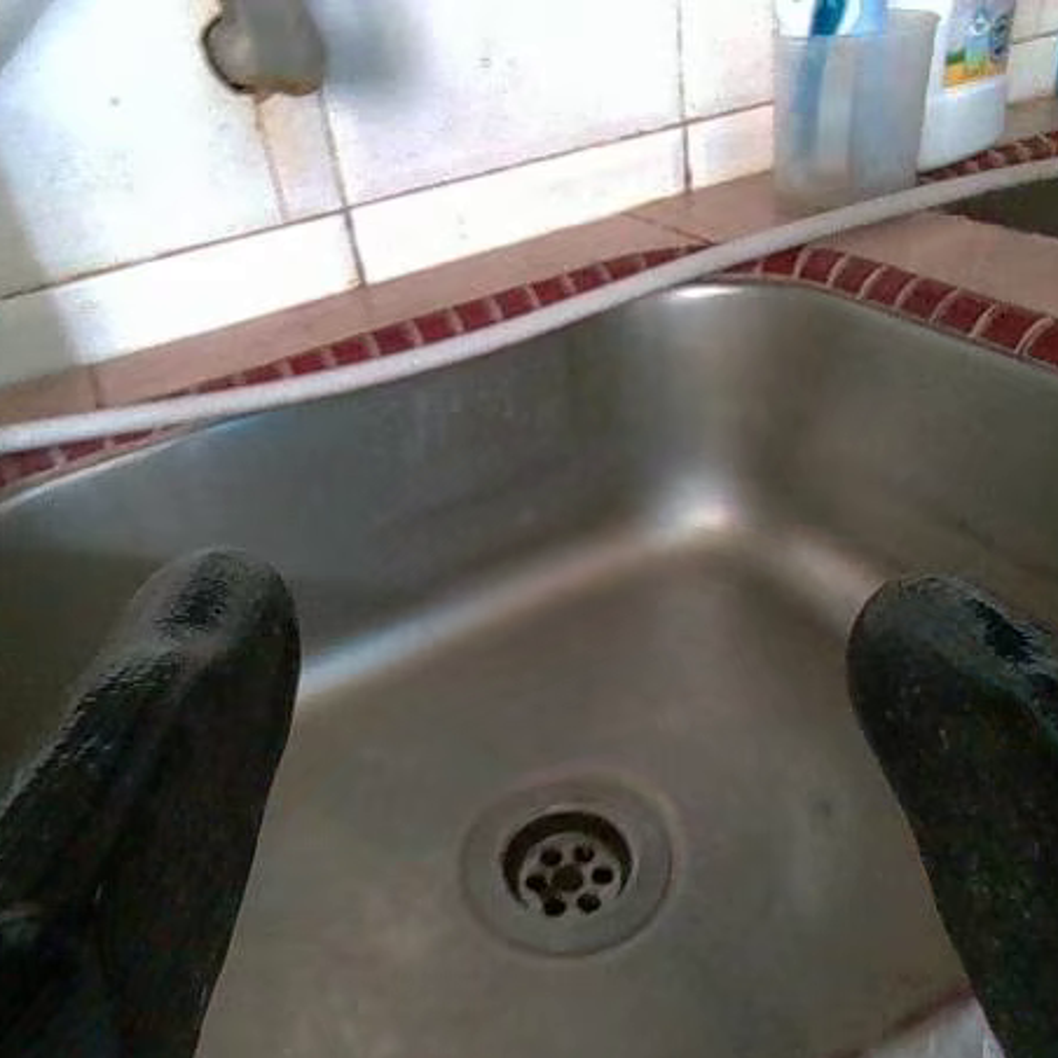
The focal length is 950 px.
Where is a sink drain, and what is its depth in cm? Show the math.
Location: (567, 855)
Edge pixels: (469, 892), (667, 845)
Span in pixels = √((667 − 469)² + (892 − 845)²) = 204 px
Actual span ≈ 7.6 cm
Depth = focal length × actual span ÷ span in pixels = 950 × 7.6 ÷ 204 = 35.4 cm
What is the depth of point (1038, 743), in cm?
7.0
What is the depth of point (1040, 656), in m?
0.08
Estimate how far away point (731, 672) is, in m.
0.42
